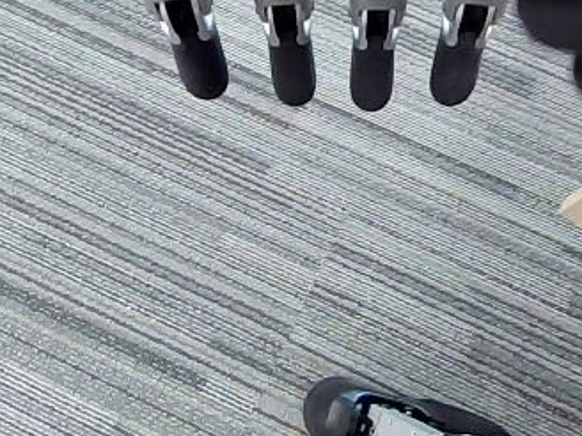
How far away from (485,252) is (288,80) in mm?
387

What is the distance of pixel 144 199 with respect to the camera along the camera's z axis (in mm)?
535

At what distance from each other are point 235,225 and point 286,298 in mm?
85

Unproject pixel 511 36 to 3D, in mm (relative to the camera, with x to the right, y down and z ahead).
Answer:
(248, -204, 570)

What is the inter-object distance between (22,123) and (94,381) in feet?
0.857

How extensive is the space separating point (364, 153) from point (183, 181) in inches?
7.11

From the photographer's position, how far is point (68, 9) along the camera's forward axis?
1.960ft

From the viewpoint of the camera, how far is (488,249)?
50.6 centimetres

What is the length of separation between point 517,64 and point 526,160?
0.376ft

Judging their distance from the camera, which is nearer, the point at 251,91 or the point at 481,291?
the point at 481,291

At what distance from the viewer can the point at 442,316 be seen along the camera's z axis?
1.613ft

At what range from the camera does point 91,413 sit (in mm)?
487

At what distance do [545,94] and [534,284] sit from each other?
20.8cm

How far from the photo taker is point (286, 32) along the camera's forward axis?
0.155 meters

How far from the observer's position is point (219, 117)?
55.7cm

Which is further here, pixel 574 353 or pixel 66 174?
pixel 66 174

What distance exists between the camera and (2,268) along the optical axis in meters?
0.522

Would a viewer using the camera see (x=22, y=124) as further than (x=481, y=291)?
Yes

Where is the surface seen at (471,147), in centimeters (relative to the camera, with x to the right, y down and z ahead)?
(18.7, -7.2, 53.6)

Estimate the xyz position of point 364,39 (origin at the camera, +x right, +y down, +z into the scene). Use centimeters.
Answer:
(2.2, -5.3, 15.5)

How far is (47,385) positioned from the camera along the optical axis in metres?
0.495
